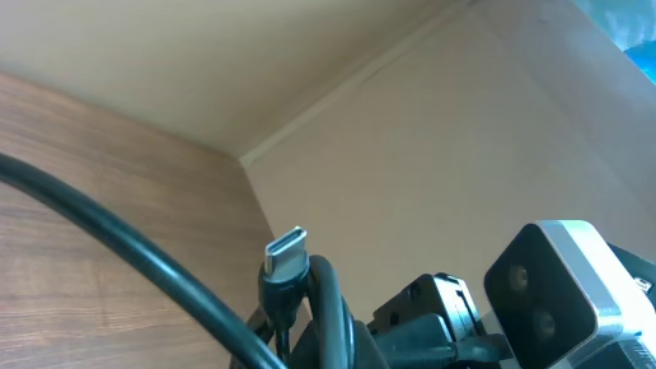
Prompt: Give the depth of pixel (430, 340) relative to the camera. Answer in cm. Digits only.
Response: 15.8

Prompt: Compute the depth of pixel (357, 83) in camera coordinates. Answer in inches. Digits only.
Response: 37.5

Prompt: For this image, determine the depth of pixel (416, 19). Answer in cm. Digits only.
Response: 88.9

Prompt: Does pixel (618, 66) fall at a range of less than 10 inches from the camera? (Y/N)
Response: N

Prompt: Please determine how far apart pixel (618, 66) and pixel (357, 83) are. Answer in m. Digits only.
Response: 0.507

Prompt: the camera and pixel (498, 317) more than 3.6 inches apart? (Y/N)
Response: Y

